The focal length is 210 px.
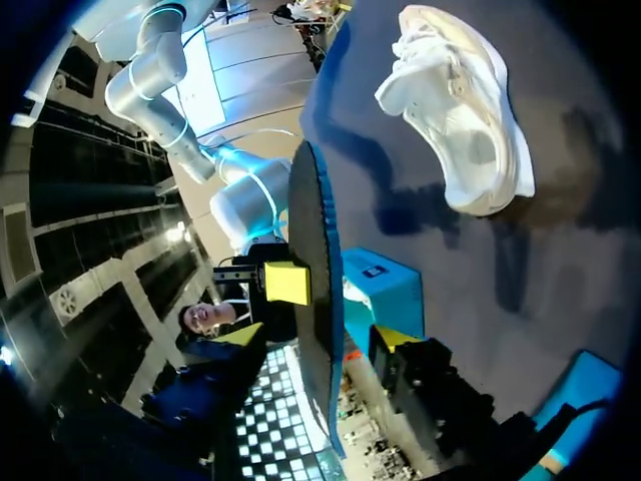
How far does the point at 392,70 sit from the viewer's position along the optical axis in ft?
0.90

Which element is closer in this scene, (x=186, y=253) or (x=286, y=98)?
(x=286, y=98)

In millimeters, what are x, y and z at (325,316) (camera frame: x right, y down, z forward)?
(3, 31, 90)

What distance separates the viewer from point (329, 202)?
0.285ft

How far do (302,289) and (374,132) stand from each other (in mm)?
446

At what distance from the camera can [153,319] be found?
361.6 cm

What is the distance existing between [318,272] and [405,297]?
0.42 metres

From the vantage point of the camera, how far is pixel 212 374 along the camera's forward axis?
0.06m

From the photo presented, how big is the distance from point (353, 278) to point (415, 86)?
0.47 metres

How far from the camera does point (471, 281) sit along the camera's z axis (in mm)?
296

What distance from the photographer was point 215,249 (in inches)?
88.72

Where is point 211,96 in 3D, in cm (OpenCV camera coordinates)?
(-92.0, -128.0, 131.8)

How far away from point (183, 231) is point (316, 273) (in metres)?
6.90

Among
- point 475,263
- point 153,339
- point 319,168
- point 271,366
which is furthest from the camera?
point 271,366

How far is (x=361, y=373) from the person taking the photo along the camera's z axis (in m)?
5.06

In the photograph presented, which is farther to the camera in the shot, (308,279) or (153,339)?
(153,339)

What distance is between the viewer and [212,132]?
1.72 meters

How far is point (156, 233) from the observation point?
4.47m

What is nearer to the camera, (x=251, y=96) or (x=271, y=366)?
(x=251, y=96)

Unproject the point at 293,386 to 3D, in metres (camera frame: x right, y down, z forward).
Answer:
(-0.765, 4.358, 5.483)

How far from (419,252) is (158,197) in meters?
6.59

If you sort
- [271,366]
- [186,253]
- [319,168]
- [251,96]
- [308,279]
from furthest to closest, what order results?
1. [271,366]
2. [186,253]
3. [251,96]
4. [308,279]
5. [319,168]

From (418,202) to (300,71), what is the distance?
7.735 ft
